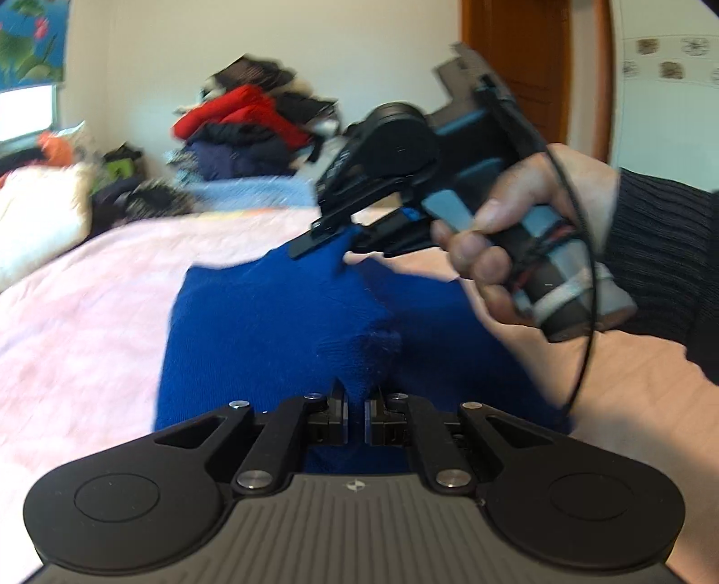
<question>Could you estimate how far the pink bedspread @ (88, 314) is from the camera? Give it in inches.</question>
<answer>11.3 inches.</answer>
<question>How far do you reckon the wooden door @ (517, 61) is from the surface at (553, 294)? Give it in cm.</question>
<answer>Just about 239.2 centimeters.</answer>
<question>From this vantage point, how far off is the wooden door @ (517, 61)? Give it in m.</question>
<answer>Roughly 1.682 meters from the viewpoint.</answer>
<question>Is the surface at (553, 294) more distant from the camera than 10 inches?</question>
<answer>No.</answer>
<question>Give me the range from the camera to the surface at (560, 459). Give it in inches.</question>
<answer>Close to 2.3 inches.</answer>
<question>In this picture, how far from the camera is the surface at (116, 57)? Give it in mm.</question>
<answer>Maybe 1629 millimeters.</answer>
